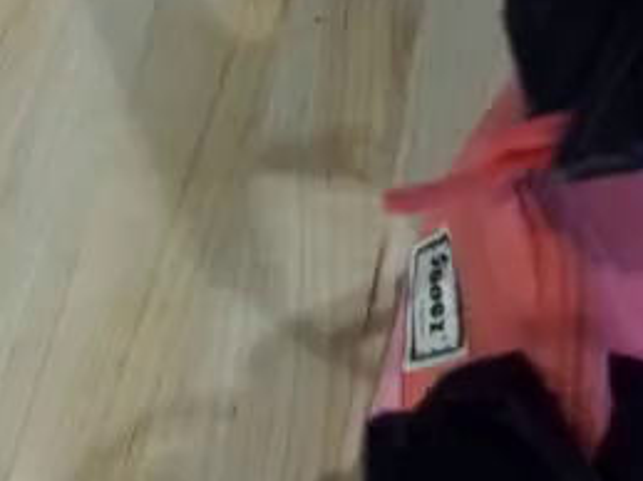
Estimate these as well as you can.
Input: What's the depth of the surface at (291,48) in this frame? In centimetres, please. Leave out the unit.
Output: 31.7
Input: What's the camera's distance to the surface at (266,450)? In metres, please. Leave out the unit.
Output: 0.256
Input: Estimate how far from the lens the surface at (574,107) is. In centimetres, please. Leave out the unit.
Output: 18.4
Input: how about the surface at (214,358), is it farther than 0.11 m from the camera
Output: yes
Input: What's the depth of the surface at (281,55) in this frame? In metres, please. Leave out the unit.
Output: 0.316
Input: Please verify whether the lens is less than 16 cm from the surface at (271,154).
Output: no
